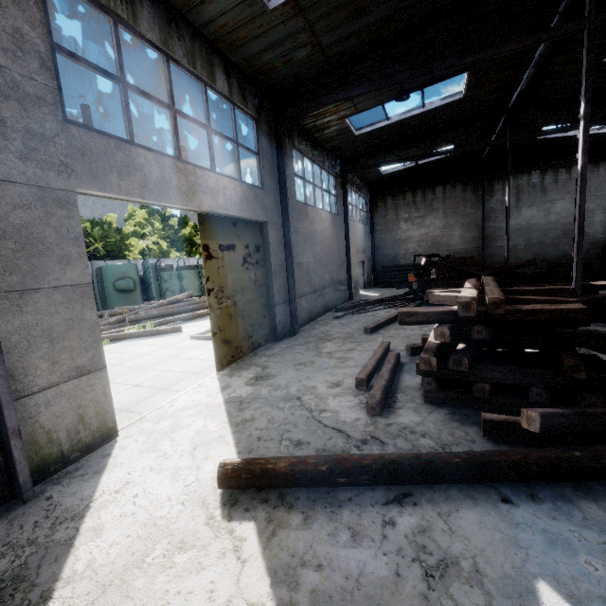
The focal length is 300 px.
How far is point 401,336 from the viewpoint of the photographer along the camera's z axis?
9.48 m

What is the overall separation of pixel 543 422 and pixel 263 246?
26.1 feet

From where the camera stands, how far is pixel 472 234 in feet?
72.8

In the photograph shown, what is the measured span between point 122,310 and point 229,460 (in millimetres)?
14562

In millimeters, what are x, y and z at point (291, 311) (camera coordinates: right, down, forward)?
(-423, 322, 10836)

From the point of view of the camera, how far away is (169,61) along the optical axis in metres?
6.15

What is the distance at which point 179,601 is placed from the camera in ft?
7.96

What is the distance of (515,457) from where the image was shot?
3301 mm

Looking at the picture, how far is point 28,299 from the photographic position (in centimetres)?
388

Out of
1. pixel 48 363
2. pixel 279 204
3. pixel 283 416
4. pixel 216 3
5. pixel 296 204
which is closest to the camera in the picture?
pixel 48 363

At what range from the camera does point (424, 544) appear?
2.73 metres

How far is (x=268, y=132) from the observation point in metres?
9.61

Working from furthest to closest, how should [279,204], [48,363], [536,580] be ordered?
[279,204] → [48,363] → [536,580]

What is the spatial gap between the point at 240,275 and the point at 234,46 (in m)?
5.64

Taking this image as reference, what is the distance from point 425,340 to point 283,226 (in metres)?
6.06

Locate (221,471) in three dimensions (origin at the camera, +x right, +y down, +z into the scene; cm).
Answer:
(-95, 194, 350)

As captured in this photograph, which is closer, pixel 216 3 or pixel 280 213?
pixel 216 3

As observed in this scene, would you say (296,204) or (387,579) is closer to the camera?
(387,579)

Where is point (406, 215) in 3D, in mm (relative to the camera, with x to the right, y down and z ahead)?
(8111, -6852, 23703)

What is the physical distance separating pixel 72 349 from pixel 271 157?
794 centimetres

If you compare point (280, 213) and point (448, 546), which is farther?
point (280, 213)

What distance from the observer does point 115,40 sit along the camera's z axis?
5.07 m

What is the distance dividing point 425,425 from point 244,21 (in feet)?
29.7
